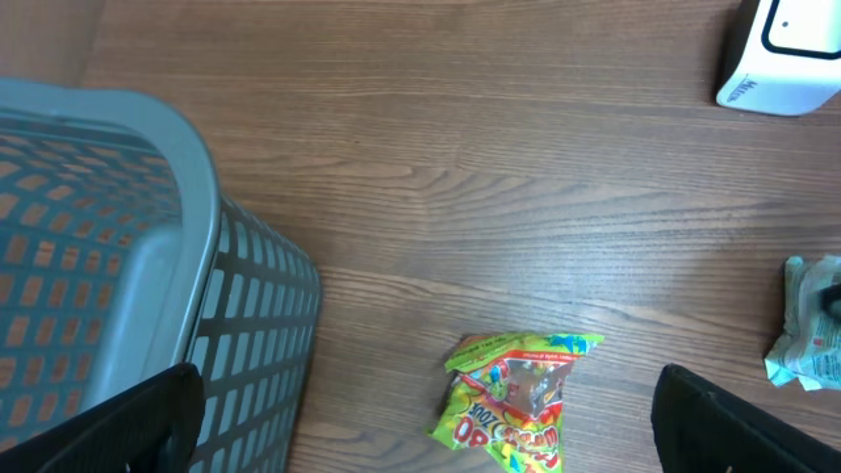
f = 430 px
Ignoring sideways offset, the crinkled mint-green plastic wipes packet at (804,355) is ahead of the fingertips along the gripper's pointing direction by 0.197 m.
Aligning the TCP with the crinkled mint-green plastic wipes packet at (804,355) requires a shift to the right.
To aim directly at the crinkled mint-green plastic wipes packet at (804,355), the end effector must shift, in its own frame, down.
